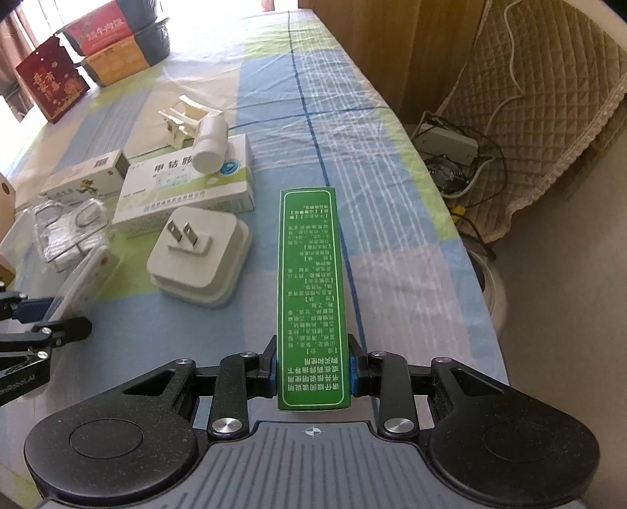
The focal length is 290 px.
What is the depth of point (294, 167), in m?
0.247
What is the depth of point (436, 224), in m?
0.217
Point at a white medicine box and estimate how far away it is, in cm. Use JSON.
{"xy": [184, 188], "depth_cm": 21.1}
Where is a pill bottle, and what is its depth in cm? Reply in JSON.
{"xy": [210, 145], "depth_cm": 19.7}
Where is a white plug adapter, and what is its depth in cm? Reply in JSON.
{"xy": [200, 255], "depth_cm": 17.5}
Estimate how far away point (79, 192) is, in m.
0.232
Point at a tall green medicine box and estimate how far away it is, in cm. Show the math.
Position in the image: (312, 294)
Endpoints: (277, 299), (344, 297)
Size in pixels = sqrt((344 - 277)^2 + (299 - 297)^2) = 67 px
Actual size: about 2.8 cm
Depth = focal length * actual size / size in pixels = 290 * 2.8 / 67 = 12.1 cm
